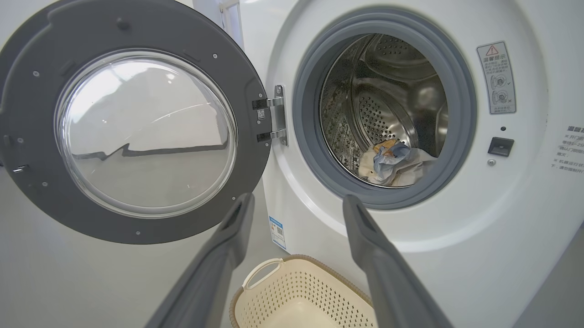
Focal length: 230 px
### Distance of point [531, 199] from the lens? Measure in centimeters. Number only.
24.1

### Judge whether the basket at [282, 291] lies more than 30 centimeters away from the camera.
Yes

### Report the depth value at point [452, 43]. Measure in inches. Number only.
10.1

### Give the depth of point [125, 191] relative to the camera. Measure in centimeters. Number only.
38.3

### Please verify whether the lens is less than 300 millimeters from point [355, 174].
No

